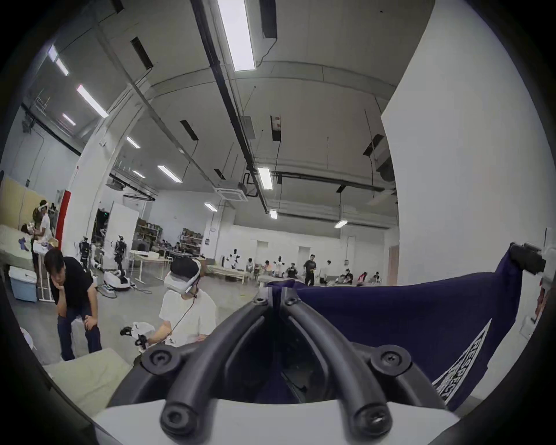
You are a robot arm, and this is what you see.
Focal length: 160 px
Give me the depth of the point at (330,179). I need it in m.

Roughly 4.37 m.

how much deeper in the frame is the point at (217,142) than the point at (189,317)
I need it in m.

The point at (217,142) sits 4.84 m further back.

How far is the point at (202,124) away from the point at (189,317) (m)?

Somewhere around 5.92 m.

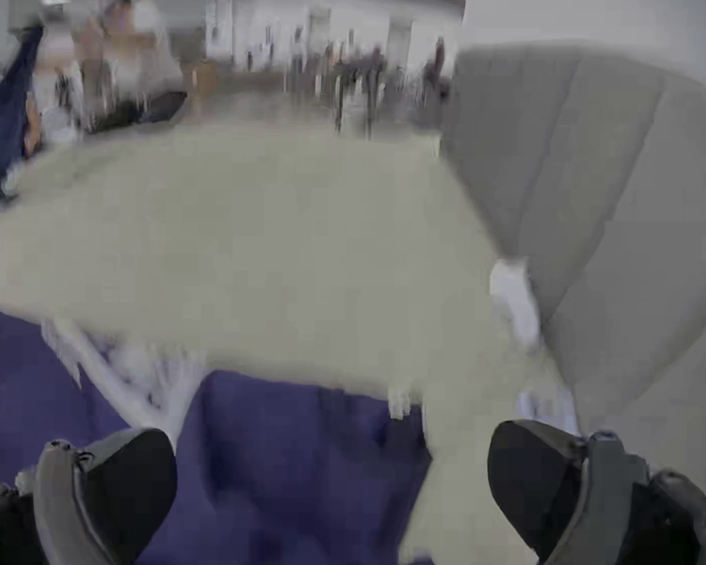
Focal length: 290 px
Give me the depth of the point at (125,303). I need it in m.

Roughly 0.29 m.

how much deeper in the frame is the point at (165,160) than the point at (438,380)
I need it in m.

The point at (165,160) sits 0.34 m further back.

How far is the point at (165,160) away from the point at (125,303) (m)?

Somewhere around 0.54 m.

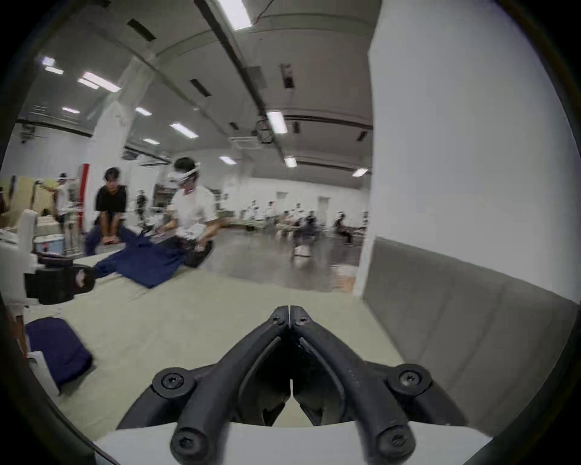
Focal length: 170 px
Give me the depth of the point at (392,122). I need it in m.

Roughly 0.93 m.

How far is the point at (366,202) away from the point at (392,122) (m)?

Somewhere around 8.65 m.

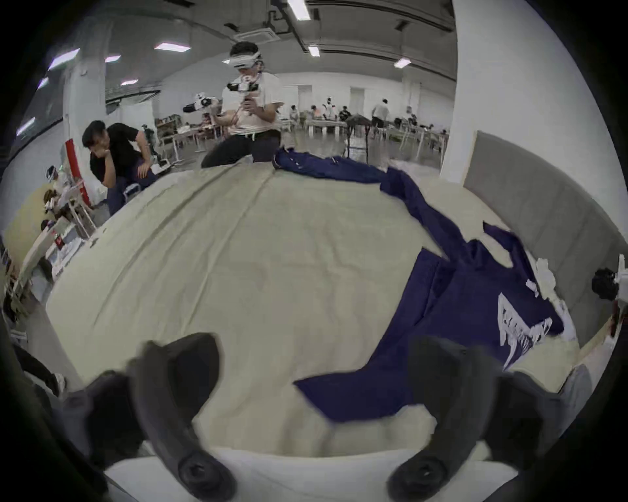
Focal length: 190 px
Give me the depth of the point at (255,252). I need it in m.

Roughly 0.37 m.

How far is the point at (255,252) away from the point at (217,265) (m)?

Somewhere around 0.08 m.

